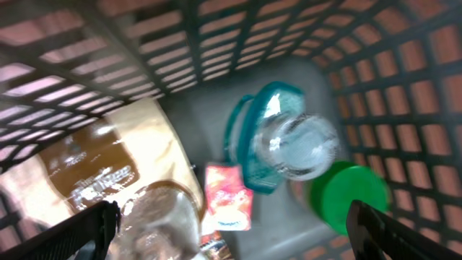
**What forward advance puts the fingertips level with the red packet in cm?**
It's 12.2 centimetres.

